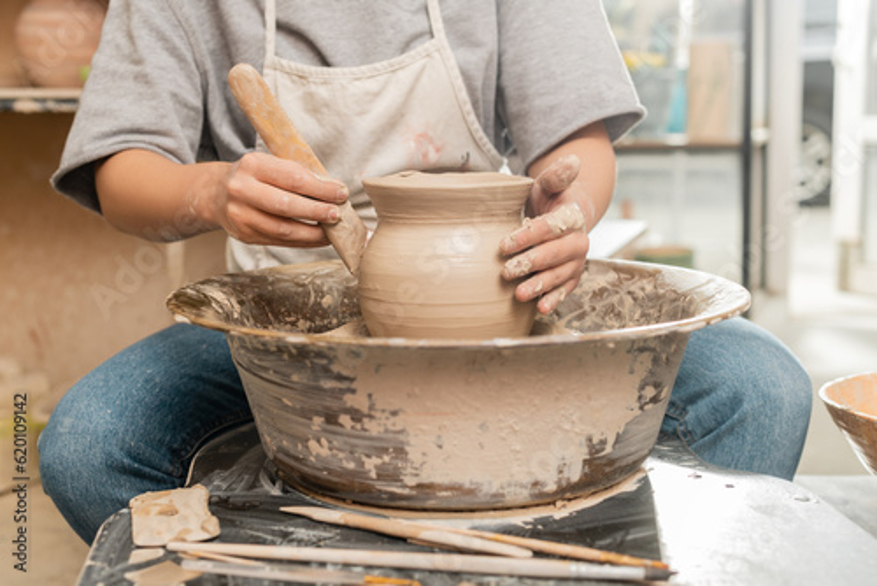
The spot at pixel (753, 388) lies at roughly 1.29 m from the camera.
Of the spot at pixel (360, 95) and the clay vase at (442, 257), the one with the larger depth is the spot at pixel (360, 95).
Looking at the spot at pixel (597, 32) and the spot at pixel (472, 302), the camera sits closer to the spot at pixel (472, 302).
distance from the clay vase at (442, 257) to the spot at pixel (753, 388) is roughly 0.38 m
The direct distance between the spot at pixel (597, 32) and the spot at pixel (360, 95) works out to 0.26 m.
